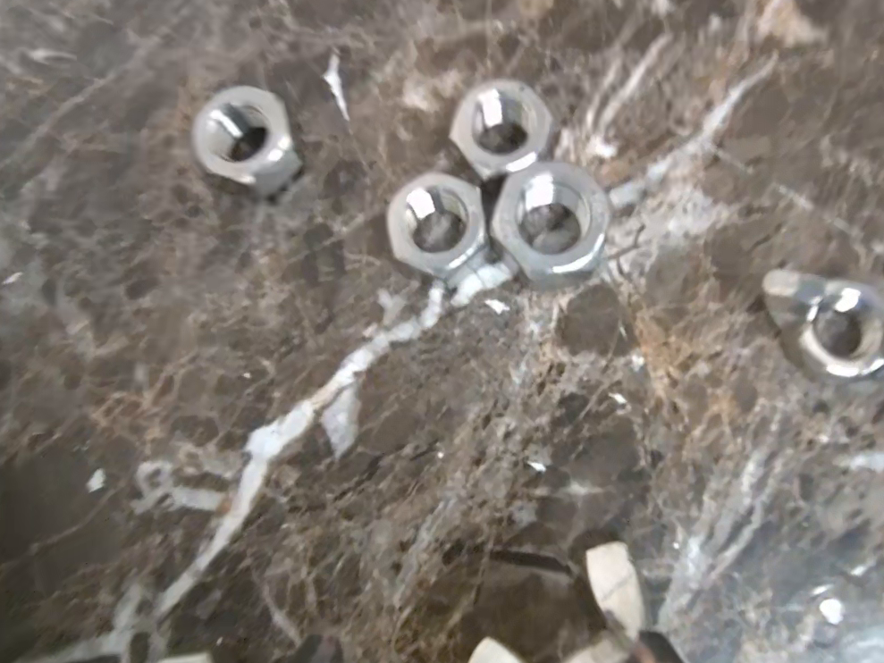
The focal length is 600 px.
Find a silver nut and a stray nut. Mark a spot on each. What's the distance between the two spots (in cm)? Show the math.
Silver nut: pixel (554, 205), depth: about 14.0 cm
Stray nut: pixel (500, 130), depth: about 14.3 cm
Offset across the image: about 2.1 cm
Depth offset = 14.3 - 14.0 = 0.3 cm
Total distance = sqrt(offset across the image^2 + depth offset^2) = sqrt(2.1^2 + 0.3^2) = 2.1 cm
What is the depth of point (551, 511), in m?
0.125
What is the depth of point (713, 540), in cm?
12.2
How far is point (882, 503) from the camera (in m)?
0.121
